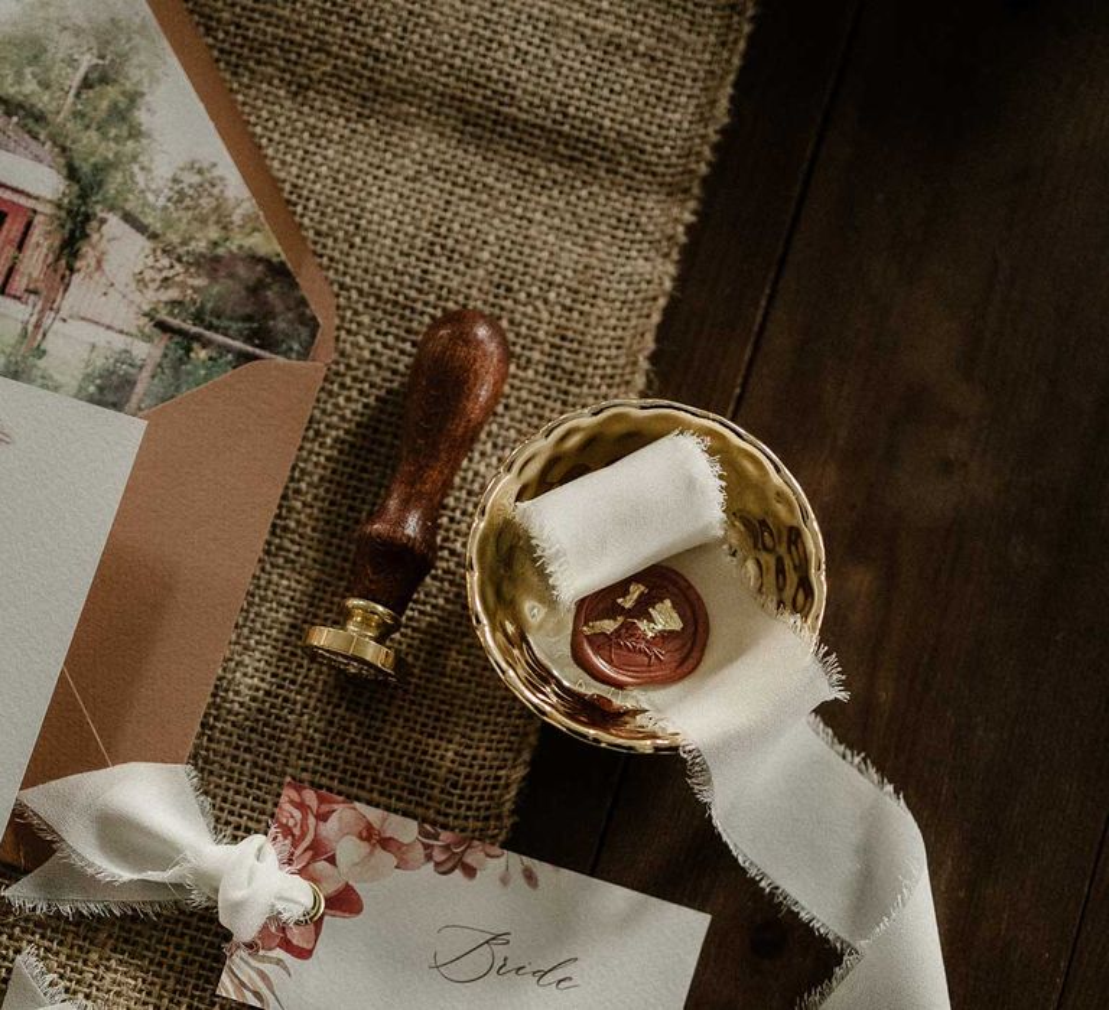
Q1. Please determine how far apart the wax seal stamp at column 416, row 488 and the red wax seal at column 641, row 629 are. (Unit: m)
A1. about 0.053 meters

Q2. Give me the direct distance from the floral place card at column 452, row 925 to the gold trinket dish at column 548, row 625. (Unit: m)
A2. about 0.063 meters

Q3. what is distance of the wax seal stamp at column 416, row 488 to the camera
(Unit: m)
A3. about 0.367 meters

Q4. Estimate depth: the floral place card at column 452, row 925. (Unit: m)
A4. about 0.375 meters

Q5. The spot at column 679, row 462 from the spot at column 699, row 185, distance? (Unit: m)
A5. about 0.070 meters

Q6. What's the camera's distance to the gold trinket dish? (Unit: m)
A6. about 0.371 meters

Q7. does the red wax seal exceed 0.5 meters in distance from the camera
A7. no

